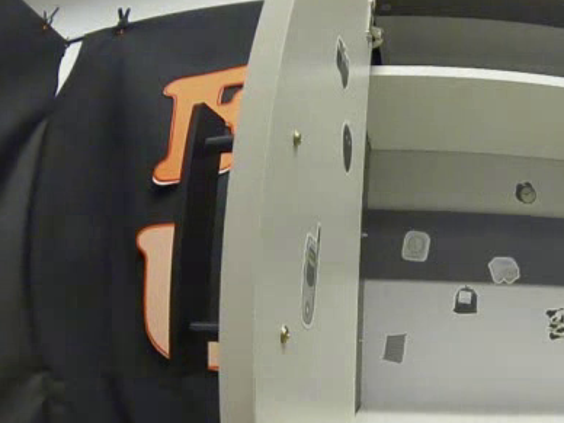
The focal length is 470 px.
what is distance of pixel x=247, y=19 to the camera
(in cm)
115.1
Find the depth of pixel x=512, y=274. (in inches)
25.3
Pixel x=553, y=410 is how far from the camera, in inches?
21.3
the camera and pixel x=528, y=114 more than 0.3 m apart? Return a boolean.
True
